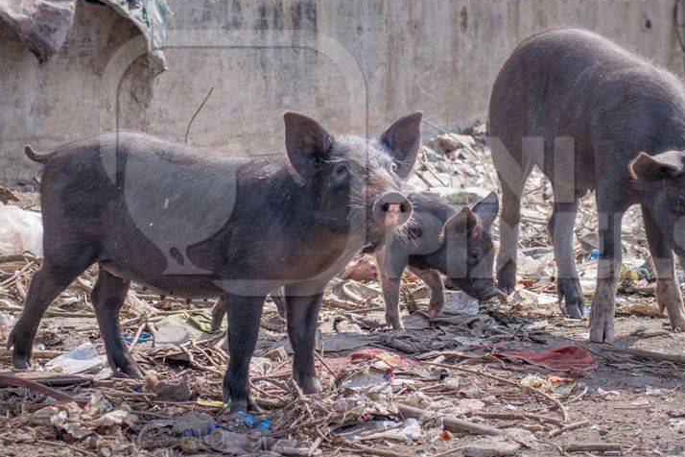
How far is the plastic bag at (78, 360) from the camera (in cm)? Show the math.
Edges: (46, 370), (94, 346)
True size ≈ 26.4 cm
Size in the image = √((94 - 46)² + (370 - 346)²) = 54 px
Focal length ≈ 1200 px
Distance = focal length × true size / size in the image = 1200 × 26.4 / 54 = 586.7 cm
